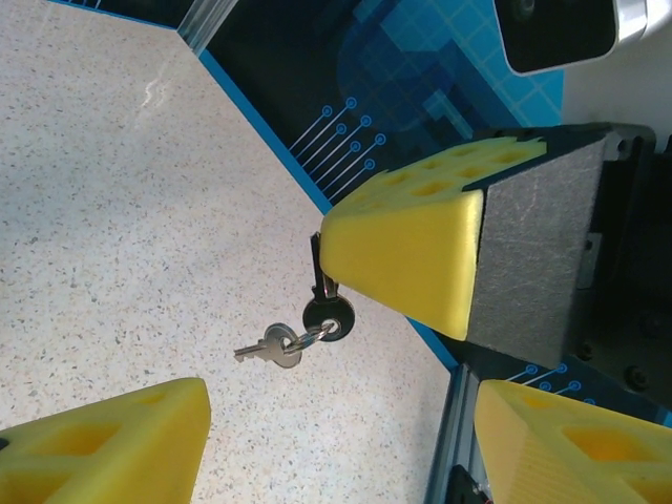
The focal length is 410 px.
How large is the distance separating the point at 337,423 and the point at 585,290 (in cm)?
35.1

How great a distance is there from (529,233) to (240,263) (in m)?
0.385

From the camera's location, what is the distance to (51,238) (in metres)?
0.311

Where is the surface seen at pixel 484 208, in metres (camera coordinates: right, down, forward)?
(0.032, -0.009, 0.089)

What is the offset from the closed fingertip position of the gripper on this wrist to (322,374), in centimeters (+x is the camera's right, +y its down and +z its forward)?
(-1.5, 9.8, 34.7)

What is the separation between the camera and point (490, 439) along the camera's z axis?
8.6cm

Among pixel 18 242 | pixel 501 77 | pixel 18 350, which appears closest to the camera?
pixel 18 350

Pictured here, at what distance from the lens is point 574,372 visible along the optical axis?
2.052ft

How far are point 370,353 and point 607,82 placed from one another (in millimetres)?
443

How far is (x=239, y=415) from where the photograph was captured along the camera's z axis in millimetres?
341

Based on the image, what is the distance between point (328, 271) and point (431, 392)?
1.729ft

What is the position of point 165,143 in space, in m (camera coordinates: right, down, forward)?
(-0.197, -0.125, 0.470)

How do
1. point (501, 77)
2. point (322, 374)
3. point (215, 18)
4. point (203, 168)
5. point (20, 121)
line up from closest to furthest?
point (20, 121), point (322, 374), point (203, 168), point (501, 77), point (215, 18)

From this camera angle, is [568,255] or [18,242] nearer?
[568,255]

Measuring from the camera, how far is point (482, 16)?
1.778 ft

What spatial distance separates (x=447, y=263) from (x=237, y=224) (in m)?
0.419

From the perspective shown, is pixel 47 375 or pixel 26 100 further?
pixel 26 100

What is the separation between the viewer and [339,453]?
393mm

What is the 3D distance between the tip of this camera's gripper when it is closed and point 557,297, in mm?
58

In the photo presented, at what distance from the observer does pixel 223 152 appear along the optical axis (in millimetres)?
544

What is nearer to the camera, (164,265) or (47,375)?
(47,375)

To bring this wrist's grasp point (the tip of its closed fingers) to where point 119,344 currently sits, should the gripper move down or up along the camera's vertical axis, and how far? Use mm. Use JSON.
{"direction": "down", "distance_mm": 35}

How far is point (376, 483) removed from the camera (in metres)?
0.404

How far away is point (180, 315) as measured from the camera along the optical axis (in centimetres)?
35.4

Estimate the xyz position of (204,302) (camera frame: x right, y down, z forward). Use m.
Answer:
(-0.123, 0.048, 0.381)

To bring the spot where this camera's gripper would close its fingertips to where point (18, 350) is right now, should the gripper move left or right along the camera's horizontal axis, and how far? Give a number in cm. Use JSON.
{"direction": "left", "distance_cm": 20.1}

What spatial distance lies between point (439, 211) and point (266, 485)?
0.312 meters
